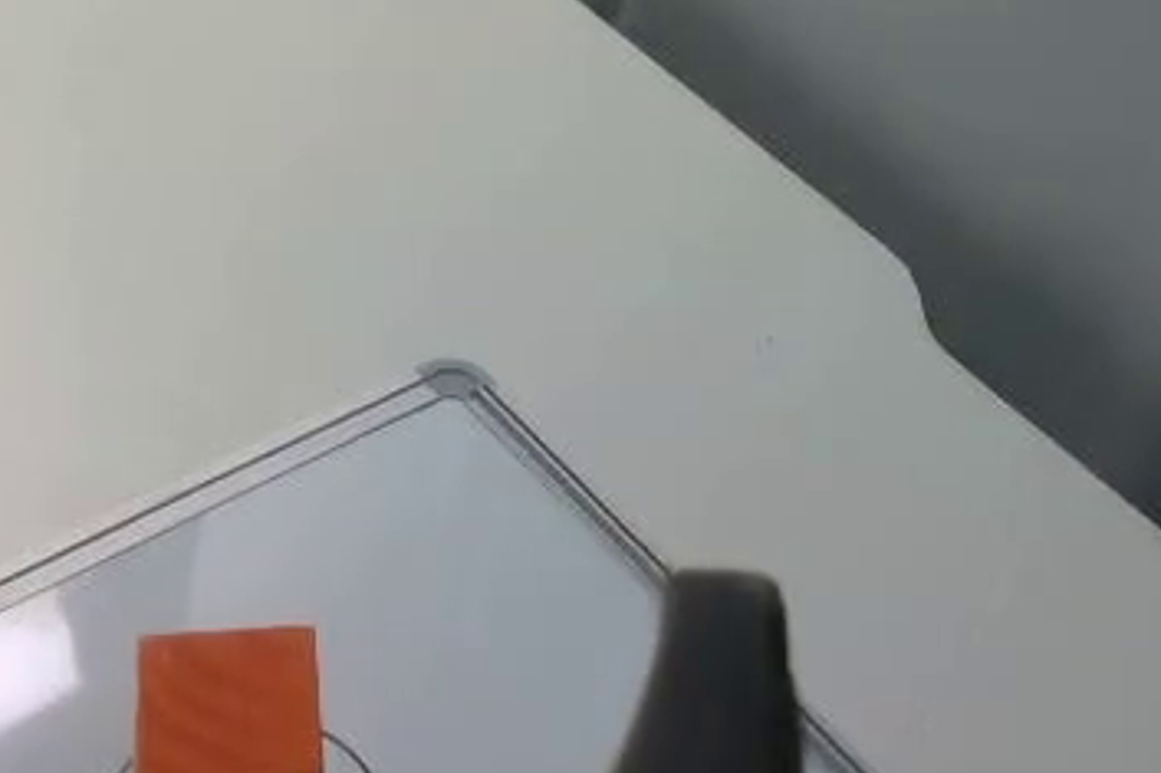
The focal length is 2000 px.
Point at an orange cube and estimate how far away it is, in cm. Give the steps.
Location: (225, 712)
Opposite edges: (136, 768), (320, 768)
Apparent size = 320 − 136 = 184 px
Actual size ≈ 4.8 cm
Depth = focal length × actual size / apparent size = 2000 × 4.8 / 184 = 52.2 cm
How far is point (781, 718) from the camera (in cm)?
9.8
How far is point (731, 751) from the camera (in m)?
0.09
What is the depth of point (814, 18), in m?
0.99
